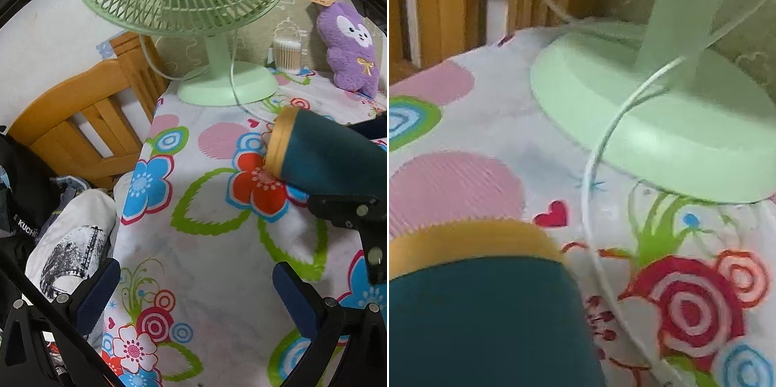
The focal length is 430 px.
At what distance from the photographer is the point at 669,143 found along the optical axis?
21.6 centimetres

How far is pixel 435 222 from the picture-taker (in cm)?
17.2

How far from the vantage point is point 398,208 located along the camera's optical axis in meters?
0.173

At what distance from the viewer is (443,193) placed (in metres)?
0.184

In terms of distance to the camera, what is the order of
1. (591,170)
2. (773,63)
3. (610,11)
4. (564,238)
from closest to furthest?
(564,238), (591,170), (773,63), (610,11)

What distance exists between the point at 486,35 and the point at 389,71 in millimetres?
224

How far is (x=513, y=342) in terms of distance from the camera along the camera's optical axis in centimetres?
8.7

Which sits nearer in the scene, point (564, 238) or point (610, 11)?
point (564, 238)

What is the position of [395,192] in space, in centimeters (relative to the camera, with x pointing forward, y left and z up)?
(17.9, 8.2, 0.3)

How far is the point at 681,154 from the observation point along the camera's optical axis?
21.7 cm

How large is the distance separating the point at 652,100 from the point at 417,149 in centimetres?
12.7

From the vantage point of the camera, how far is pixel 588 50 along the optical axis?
26.4cm

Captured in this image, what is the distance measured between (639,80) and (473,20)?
294 mm

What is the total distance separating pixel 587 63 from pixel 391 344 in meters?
0.206

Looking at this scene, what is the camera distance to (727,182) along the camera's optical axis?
0.222 m

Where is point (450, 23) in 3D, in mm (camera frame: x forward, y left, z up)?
(464, 141, 209)

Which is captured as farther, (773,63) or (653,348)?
(773,63)

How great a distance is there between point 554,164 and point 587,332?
119 mm

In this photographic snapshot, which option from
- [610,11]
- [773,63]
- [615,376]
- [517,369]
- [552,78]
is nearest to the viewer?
[517,369]

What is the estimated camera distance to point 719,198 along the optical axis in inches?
8.72

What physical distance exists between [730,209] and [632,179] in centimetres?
5.5

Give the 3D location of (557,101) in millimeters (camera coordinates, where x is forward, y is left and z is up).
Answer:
(239, 12, 52)

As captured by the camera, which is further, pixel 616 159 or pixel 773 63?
pixel 773 63
